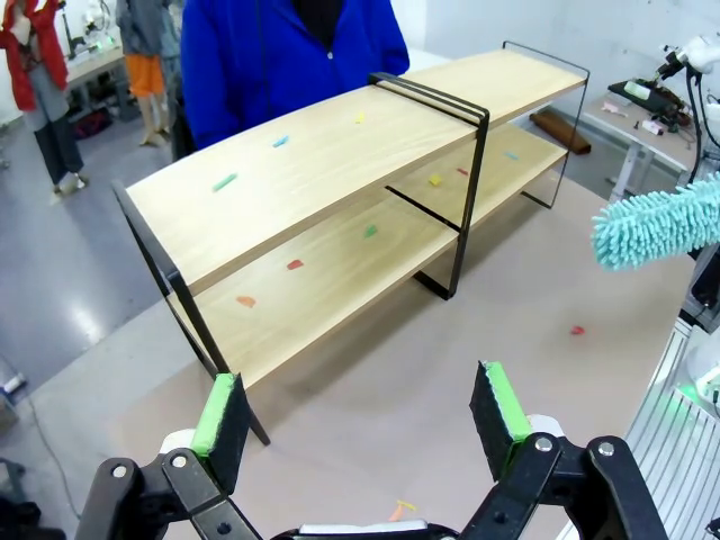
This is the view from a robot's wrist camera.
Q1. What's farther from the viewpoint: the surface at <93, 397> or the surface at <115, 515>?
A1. surface at <93, 397>

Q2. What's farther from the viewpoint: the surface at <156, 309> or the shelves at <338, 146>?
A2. surface at <156, 309>

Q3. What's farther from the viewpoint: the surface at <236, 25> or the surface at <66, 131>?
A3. surface at <66, 131>

